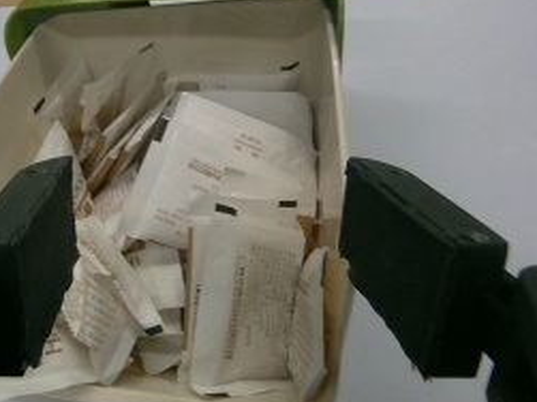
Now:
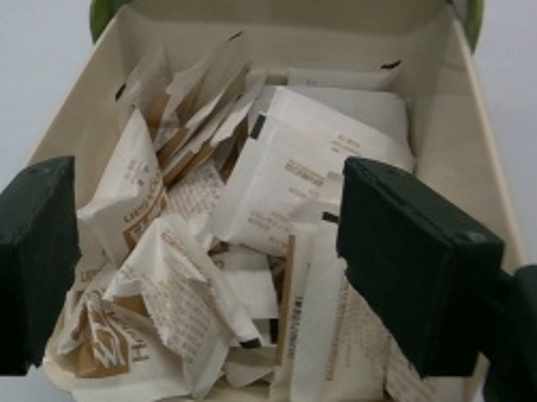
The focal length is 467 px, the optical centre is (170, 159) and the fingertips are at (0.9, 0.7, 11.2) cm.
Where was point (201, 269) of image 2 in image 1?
[107, 264]
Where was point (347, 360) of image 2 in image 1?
[247, 339]
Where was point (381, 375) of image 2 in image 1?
[284, 353]
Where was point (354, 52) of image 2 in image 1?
[255, 56]
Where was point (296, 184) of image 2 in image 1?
[199, 181]
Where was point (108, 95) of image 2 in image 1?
[26, 108]
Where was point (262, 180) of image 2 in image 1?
[167, 179]
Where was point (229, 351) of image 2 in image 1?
[141, 341]
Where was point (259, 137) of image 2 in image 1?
[163, 140]
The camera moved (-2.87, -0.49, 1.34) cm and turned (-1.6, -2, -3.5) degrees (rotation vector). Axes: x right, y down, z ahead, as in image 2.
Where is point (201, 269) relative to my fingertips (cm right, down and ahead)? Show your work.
Match in image 1: (107, 264)
Lens distortion: small
Without the rotation = (107, 264) rotated by (1.6, 2, 3.5) degrees = (118, 246)
Shift in x = 118 - 201 = -83 px
Pixels from centre = 118 - 170 = -52 px
Depth = (focal length × move right - pixels from centre × move ahead) / shift = (467 × (-2.87) - (-52) × 1.34) / (-83) = (-1340.29 - (-69.68)) / (-83) = -1270.61 / (-83) = 15.3 cm
Right of the camera = (x - centre x) × depth / focal length = (201 - 170) × 15.3 / 467 = 1.0 cm
Down from the camera = (y - centre y) × depth / focal length = (269 - 159) × 15.3 / 467 = 3.6 cm
Offset = (right, down, depth) - fingertips = (1.0, 3.6, 15.3) - (0.9, 0.7, 11.2) = (0.1, 2.9, 4.1) cm
Between the fingers? no
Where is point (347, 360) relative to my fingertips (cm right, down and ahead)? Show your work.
Match in image 1: (247, 339)
Lens distortion: small
Without the rotation = (247, 339) rotated by (1.6, 2, 3.5) degrees = (252, 330)
Shift in x = 252 - 347 = -95 px
Pixels from centre = 252 - 170 = 82 px
Depth = (focal length × move right - pixels from centre × move ahead) / shift = (467 × (-2.87) - 82 × 1.34) / (-95) = (-1340.29 - 109.88) / (-95) = -1450.17 / (-95) = 15.3 cm
Right of the camera = (x - centre x) × depth / focal length = (347 - 170) × 15.3 / 467 = 5.8 cm
Down from the camera = (y - centre y) × depth / focal length = (360 - 159) × 15.3 / 467 = 6.6 cm
Offset = (right, down, depth) - fingertips = (5.8, 6.6, 15.3) - (0.9, 0.7, 11.2) = (4.9, 5.9, 4.1) cm
Between the fingers? no
